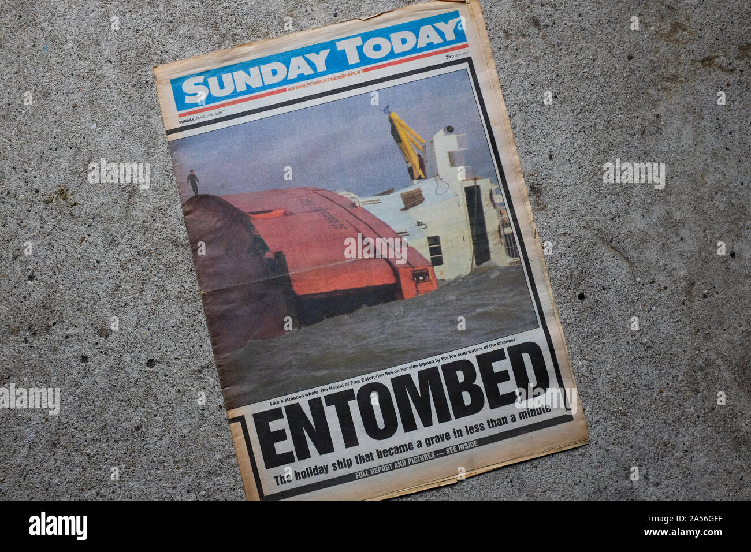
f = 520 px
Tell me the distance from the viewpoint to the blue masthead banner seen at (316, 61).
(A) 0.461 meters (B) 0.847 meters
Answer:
A
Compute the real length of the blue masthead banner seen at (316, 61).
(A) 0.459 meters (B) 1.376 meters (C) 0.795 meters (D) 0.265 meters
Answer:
D
